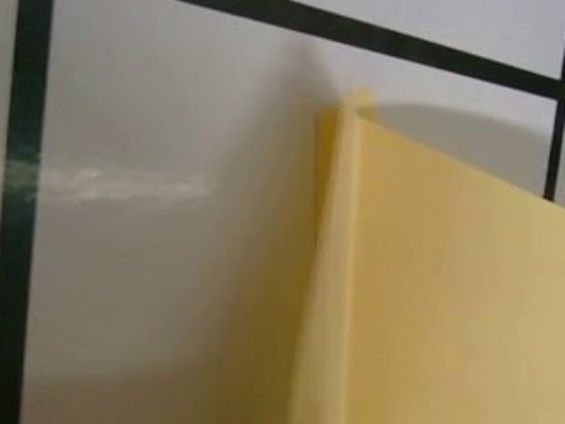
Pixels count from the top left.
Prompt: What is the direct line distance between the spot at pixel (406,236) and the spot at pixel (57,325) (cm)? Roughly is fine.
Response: around 5 cm

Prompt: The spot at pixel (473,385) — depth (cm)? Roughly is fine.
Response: around 12 cm

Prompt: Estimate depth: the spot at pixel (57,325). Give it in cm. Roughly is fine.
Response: around 8 cm

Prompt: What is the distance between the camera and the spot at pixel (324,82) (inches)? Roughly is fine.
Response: around 4 in

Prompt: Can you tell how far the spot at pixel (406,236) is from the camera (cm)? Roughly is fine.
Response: around 11 cm

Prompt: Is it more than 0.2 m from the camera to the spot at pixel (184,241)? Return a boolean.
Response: false

